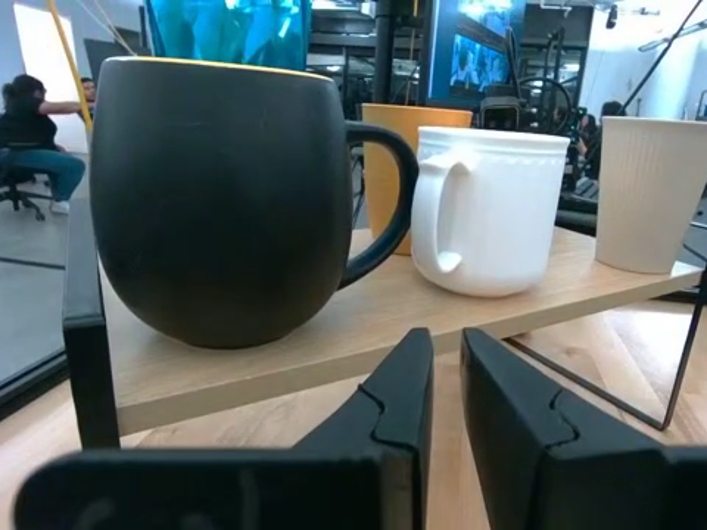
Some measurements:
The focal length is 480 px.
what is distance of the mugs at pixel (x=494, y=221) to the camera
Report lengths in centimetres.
roughly 23.4 cm
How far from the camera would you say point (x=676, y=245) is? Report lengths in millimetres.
roughly 317 mm
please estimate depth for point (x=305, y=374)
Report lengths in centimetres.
roughly 18.6 cm
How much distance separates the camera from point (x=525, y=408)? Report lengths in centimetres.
roughly 6.6 cm
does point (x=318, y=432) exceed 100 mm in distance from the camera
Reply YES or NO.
NO
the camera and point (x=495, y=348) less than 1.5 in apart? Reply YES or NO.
NO
